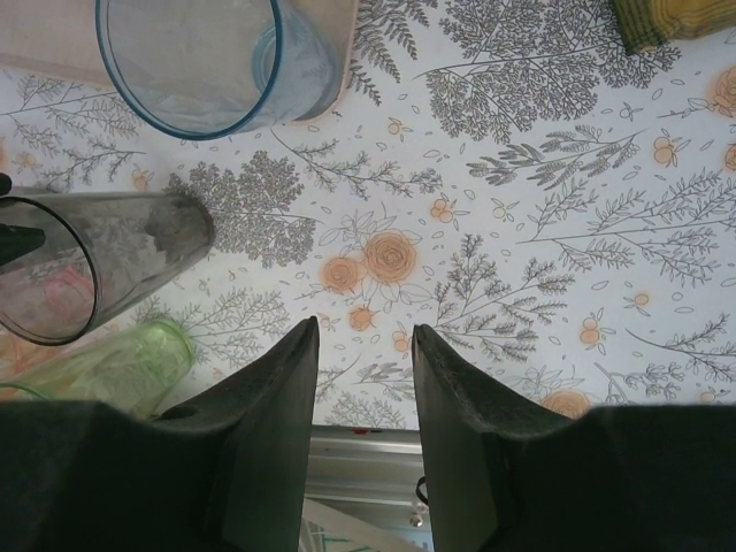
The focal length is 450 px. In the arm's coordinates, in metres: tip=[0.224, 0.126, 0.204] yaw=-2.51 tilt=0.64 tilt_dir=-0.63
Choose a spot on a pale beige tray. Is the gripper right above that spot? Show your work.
Pale beige tray: at (47, 35)
Spot straight below the gripper: (428, 234)
Error right in the picture ≈ -0.295 m
Error up in the picture ≈ 0.145 m
Picture right, in the arm's axes = (cos(yaw), sin(yaw)) = (cos(-2.51), sin(-2.51)) = (-0.807, -0.590)
Picture up, in the arm's axes = (-sin(yaw), cos(yaw)) = (0.590, -0.807)
Move = error right · picture right + error up · picture up = -0.295 · (-0.807, -0.590) + 0.145 · (0.590, -0.807) = (0.324, 0.057) m
New position = tip + move = (0.224, 0.126) + (0.324, 0.057) = (0.548, 0.183) m
Length of the move = √(0.324² + 0.057²) = 0.329 m
Lined up (within 0.02 m)? 0.329 ≥ 0.02, so no
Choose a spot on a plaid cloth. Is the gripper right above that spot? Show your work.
Plaid cloth: at (650, 23)
Spot straight below the gripper: (428, 234)
Error right in the picture ≈ 0.121 m
Error up in the picture ≈ 0.128 m
Picture right, in the arm's axes = (cos(yaw), sin(yaw)) = (cos(-2.51), sin(-2.51)) = (-0.807, -0.590)
Picture up, in the arm's axes = (-sin(yaw), cos(yaw)) = (0.590, -0.807)
Move = error right · picture right + error up · picture up = 0.121 · (-0.807, -0.590) + 0.128 · (0.590, -0.807) = (-0.022, -0.175) m
New position = tip + move = (0.224, 0.126) + (-0.022, -0.175) = (0.202, -0.049) m
Length of the move = √((-0.022)² + (-0.175)²) = 0.176 m
Lined up (within 0.02 m)? 0.176 ≥ 0.02, so no
